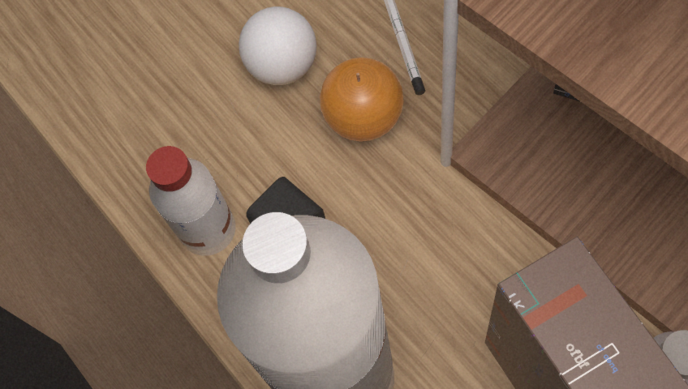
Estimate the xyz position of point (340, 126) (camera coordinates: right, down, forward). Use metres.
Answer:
(-0.003, -0.055, 0.752)

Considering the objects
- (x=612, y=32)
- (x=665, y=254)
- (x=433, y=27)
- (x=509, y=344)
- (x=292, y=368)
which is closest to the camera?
(x=292, y=368)

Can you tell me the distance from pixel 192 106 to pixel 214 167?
6.4 cm

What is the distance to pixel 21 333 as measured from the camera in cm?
129.8

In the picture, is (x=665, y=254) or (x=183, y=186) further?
(x=665, y=254)

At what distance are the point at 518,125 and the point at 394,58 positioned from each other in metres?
0.13

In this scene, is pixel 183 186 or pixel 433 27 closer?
pixel 183 186

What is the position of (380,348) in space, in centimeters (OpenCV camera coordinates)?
(2.2, 9.3, 55.8)

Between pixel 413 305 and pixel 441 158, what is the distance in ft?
0.41

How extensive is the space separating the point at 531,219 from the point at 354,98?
169 millimetres

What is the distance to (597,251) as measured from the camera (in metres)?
0.72

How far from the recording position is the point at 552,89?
777 millimetres

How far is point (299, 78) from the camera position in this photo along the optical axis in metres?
0.80

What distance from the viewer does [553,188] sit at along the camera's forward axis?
0.74m

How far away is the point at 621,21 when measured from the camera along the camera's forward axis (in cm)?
53.7

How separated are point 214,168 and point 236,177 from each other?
0.02 metres

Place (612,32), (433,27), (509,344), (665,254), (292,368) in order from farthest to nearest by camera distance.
(433,27) > (665,254) > (509,344) > (612,32) > (292,368)

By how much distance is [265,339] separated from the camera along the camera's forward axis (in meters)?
0.47

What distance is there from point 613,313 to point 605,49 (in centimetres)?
15.7

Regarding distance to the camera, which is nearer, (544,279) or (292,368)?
(292,368)

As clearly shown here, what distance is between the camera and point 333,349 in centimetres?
48.0

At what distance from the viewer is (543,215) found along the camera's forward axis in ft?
2.41

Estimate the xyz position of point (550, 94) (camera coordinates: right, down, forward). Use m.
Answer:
(0.173, -0.084, 0.775)
